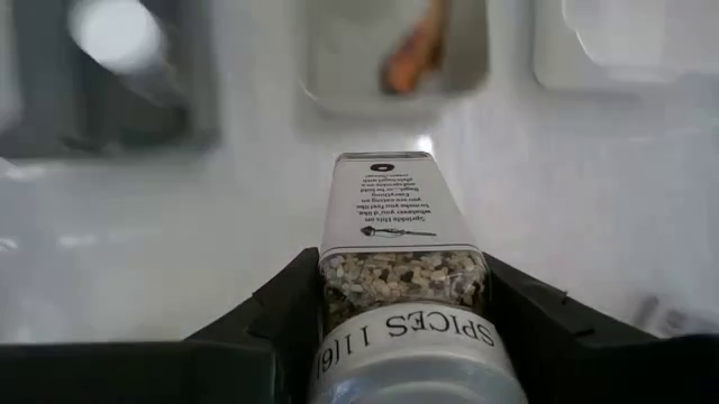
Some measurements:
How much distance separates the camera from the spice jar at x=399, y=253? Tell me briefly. The spice jar at x=399, y=253 lies at roughly 8.9 centimetres from the camera.
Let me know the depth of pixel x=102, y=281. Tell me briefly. Measured from the camera, pixel x=102, y=281 is 32.6 centimetres away.
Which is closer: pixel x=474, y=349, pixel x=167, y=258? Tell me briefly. Measured from the camera, the closer of pixel x=474, y=349 and pixel x=167, y=258 is pixel x=474, y=349.
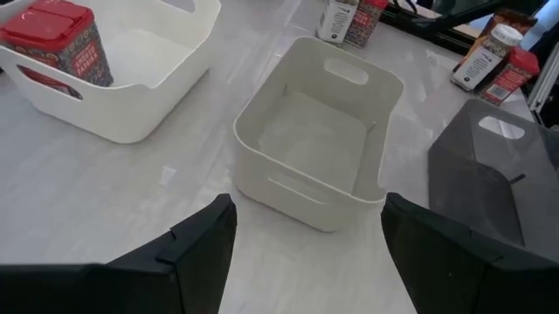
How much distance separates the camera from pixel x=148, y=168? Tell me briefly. Pixel x=148, y=168 lies at roughly 27.5 centimetres from the camera.
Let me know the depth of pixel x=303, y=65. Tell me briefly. Measured from the camera, pixel x=303, y=65 is 35.4 centimetres away.
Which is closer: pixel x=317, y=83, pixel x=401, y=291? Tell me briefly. Measured from the camera, the closer of pixel x=317, y=83 and pixel x=401, y=291 is pixel x=401, y=291.
